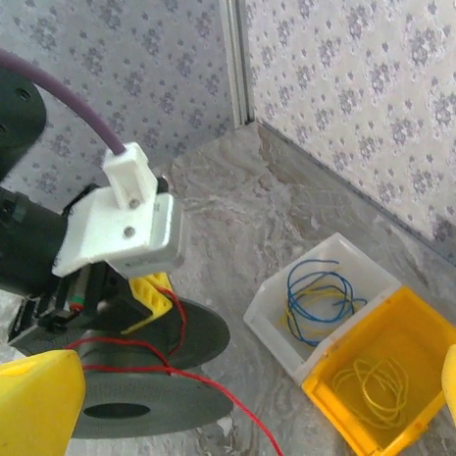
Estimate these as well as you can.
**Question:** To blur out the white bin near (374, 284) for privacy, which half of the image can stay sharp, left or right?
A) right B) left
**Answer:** B) left

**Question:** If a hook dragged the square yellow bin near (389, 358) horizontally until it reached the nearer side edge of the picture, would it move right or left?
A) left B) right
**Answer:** B) right

